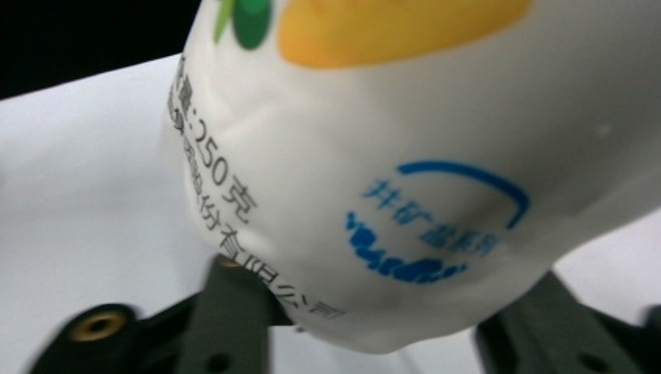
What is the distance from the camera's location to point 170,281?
15.1 centimetres

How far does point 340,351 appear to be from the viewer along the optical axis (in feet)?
0.406

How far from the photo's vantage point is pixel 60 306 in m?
0.147

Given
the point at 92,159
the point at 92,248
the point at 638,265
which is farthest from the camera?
the point at 92,159

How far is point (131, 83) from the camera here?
1.002 feet

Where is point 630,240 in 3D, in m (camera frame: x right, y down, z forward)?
(0.131, 0.024, 0.146)

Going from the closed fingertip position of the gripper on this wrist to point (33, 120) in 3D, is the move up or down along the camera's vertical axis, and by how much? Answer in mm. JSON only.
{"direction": "up", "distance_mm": 60}

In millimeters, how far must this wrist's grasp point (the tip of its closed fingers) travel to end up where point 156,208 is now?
127

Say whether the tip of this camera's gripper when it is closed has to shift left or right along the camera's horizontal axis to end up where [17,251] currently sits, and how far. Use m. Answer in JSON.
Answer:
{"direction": "left", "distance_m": 0.168}

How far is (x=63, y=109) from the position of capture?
28.0 cm

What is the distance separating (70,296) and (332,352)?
0.393 ft

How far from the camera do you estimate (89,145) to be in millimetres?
237

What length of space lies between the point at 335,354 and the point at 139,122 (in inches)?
8.85

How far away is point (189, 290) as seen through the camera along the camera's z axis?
0.146m

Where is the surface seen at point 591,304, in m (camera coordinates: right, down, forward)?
(0.100, 0.045, 0.128)

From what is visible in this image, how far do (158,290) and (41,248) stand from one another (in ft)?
0.253

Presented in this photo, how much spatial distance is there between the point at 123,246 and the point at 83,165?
0.296 feet

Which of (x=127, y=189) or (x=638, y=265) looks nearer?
(x=638, y=265)

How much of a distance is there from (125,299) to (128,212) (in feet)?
0.186

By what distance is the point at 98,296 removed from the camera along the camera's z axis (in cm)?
14.8

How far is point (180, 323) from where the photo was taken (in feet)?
0.221

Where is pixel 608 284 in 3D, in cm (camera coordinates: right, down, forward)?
(11.0, 3.9, 13.3)

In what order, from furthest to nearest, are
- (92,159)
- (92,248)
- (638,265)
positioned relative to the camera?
1. (92,159)
2. (92,248)
3. (638,265)

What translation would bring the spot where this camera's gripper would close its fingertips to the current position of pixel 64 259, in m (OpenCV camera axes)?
(-0.139, 0.029, 0.053)

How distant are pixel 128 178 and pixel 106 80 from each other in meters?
0.169

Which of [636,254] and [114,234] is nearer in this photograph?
[636,254]
